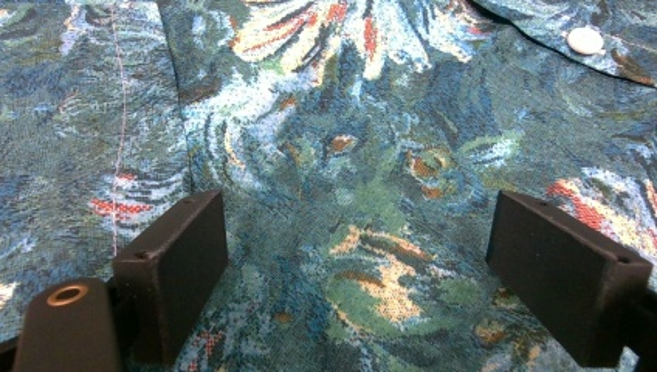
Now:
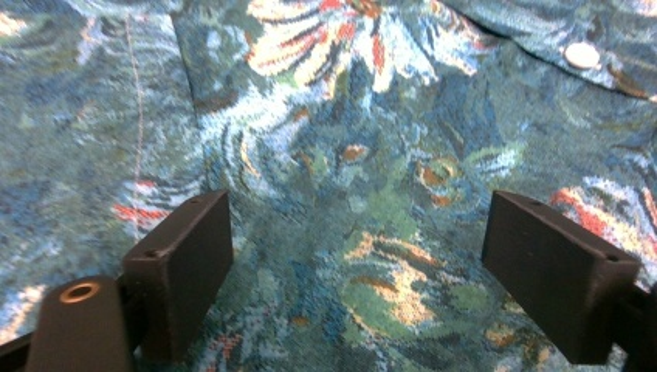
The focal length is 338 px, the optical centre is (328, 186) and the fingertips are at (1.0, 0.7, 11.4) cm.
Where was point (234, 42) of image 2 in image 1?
[219, 27]
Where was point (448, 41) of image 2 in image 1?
[444, 24]
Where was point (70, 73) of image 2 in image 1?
[53, 64]
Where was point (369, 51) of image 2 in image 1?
[361, 35]
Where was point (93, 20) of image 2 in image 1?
[77, 9]
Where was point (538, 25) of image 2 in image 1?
[540, 8]
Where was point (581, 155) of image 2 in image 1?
[581, 145]
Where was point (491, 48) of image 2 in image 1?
[488, 34]
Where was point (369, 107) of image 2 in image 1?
[359, 95]
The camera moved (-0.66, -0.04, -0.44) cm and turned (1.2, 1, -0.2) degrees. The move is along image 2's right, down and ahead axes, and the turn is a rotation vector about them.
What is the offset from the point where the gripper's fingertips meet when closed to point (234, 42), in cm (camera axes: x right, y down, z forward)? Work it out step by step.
In image 1: (219, 27)
Lens distortion: small
Without the rotation = (219, 27) rotated by (-1.2, -1, 0.2) degrees = (214, 34)
Parallax in x = 214 − 234 = -20 px
Pixels from centre = 214 − 328 = -114 px
Depth = (focal length × move right − pixels from centre × move ahead) / parallax = (338 × (-0.66) − (-114) × (-0.44)) / (-20) = (-223.08 − 50.16) / (-20) = -273.24 / (-20) = 13.7 cm
Right of the camera = (x − centre x) × depth / focal length = (234 − 328) × 13.7 / 338 = -3.8 cm
Down from the camera = (y − centre y) × depth / focal length = (42 − 186) × 13.7 / 338 = -5.8 cm
From the fingertips = (right, down, depth) − fingertips = (-3.8, -5.8, 13.7) − (1.0, 0.7, 11.4) = (-4.8, -6.5, 2.3) cm
Would closing now pinch that exact spot? no
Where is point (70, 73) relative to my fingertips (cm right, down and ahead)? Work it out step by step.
In image 1: (53, 64)
Lens distortion: small
Without the rotation = (53, 64) rotated by (-1.2, -1, 0.2) degrees = (46, 69)
Parallax in x = 46 − 70 = -24 px
Pixels from centre = 46 − 328 = -282 px
Depth = (focal length × move right − pixels from centre × move ahead) / parallax = (338 × (-0.66) − (-282) × (-0.44)) / (-24) = (-223.08 − 124.08) / (-24) = -347.16 / (-24) = 14.5 cm
Right of the camera = (x − centre x) × depth / focal length = (70 − 328) × 14.5 / 338 = -11.1 cm
Down from the camera = (y − centre y) × depth / focal length = (73 − 186) × 14.5 / 338 = -4.8 cm
From the fingertips = (right, down, depth) − fingertips = (-11.1, -4.8, 14.5) − (1.0, 0.7, 11.4) = (-12.1, -5.5, 3.1) cm
Would closing now pinch that exact spot? no
